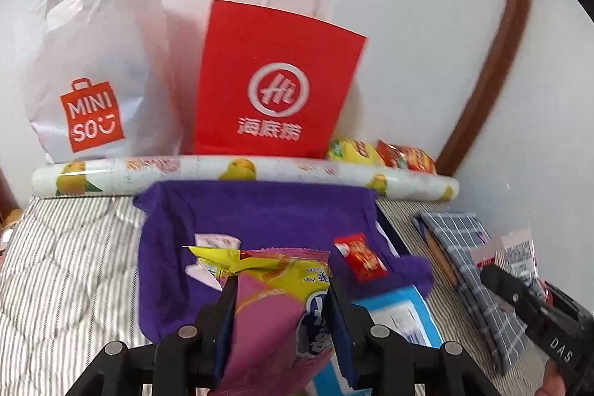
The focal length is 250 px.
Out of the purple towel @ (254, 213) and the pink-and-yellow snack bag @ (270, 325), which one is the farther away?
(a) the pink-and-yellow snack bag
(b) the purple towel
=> b
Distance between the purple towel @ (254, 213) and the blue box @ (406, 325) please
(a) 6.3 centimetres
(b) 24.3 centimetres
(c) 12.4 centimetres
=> b
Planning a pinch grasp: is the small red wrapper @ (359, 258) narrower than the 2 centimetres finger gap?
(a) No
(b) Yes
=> a
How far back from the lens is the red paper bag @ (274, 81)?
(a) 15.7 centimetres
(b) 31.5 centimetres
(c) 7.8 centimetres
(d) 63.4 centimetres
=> b
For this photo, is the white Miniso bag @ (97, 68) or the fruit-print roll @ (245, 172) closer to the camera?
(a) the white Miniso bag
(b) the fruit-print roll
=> a
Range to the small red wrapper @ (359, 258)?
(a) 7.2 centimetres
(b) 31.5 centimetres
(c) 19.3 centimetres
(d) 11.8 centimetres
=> b
